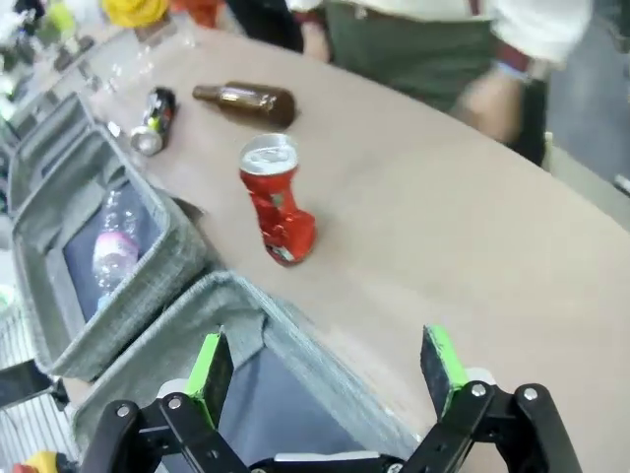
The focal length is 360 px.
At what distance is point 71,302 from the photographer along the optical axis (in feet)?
1.300

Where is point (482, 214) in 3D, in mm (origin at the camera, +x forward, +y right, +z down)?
(339, 171, -29)

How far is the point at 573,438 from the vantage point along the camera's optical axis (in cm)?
21.2

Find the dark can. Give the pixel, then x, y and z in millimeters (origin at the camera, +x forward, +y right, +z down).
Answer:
(153, 120), at (502, -257, -192)

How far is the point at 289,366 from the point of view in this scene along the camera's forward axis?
11.60 inches

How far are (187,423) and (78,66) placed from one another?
219.7 centimetres

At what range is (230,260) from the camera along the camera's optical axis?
0.383 metres

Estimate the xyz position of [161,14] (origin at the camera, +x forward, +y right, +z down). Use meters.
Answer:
(1.784, -0.972, -1.440)

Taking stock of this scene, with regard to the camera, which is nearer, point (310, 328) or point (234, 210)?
point (310, 328)

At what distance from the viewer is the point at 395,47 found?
1.468 feet

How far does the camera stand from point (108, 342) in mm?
295

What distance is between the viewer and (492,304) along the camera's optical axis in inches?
11.49

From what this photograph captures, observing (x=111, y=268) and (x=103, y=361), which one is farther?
(x=111, y=268)

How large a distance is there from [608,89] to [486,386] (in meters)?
1.806

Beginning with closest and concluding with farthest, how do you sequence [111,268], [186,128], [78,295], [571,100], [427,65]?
1. [111,268]
2. [78,295]
3. [427,65]
4. [186,128]
5. [571,100]

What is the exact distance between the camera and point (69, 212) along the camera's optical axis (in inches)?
18.20

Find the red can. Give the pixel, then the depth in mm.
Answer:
(278, 202), 292 mm

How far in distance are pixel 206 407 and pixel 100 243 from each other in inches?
13.69

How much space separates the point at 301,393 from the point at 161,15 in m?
2.389
